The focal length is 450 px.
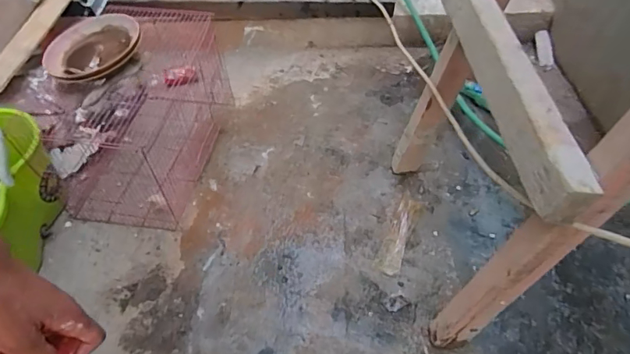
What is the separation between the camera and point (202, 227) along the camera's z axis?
112.0 cm

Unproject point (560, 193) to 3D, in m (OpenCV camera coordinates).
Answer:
(0.287, 0.020, 0.526)

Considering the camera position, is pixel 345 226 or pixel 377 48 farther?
pixel 377 48

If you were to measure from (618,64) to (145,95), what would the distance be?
4.500 ft

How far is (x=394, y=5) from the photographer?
1.409 meters

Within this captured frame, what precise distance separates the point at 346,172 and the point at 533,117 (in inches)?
26.33

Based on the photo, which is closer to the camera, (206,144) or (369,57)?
(206,144)

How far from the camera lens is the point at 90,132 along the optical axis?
1261 millimetres

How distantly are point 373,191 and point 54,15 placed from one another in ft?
3.542

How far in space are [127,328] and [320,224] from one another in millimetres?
489

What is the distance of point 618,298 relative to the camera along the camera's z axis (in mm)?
963

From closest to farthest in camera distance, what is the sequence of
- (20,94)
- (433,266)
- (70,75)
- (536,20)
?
(70,75)
(433,266)
(20,94)
(536,20)

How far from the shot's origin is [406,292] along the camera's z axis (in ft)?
3.297

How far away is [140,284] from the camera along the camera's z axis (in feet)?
3.394

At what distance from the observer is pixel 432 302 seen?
3.249 ft

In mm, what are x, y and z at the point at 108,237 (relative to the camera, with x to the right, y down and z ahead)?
(-510, 150, 1111)

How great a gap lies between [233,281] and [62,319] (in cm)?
65.2

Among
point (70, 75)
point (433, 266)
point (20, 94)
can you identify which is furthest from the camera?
point (20, 94)

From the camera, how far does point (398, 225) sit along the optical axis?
43.18 inches

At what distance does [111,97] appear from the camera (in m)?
1.341

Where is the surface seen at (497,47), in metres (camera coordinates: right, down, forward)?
(0.272, -0.192, 0.667)

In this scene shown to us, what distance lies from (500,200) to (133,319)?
3.006ft

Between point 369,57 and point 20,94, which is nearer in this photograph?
point 20,94
